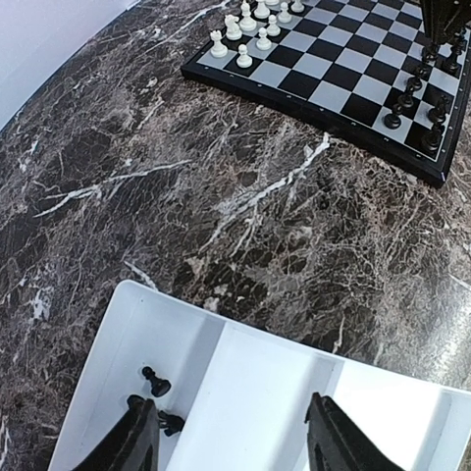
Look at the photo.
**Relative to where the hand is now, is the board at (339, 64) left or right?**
right

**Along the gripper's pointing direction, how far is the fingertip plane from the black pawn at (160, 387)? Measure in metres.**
0.095

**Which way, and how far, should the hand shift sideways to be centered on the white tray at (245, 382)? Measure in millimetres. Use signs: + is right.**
+11

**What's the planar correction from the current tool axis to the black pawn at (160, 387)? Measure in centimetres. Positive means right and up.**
-4.9, -10.0

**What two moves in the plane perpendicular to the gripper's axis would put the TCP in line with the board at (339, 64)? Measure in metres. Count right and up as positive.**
+0.110, +0.125

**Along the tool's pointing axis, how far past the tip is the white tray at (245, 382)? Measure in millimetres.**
99

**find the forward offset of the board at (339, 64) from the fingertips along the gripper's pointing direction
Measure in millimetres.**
280

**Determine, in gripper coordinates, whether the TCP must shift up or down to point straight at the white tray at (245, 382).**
down

